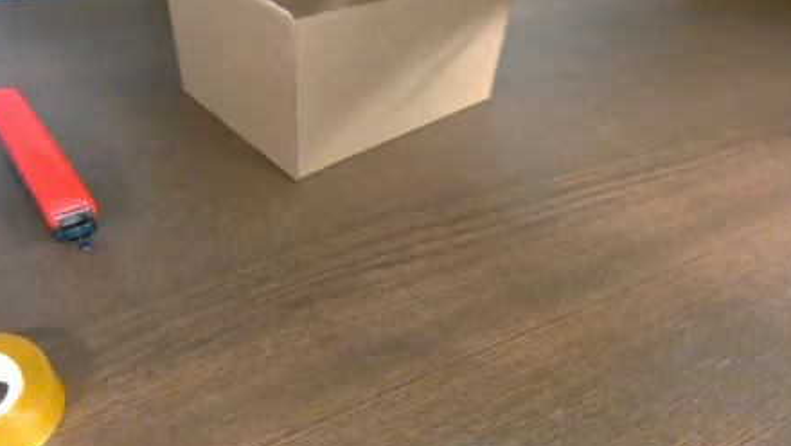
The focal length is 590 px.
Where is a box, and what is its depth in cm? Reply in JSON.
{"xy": [337, 54], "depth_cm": 33.7}
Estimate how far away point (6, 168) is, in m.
0.336
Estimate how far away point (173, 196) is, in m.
0.339
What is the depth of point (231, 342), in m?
0.275
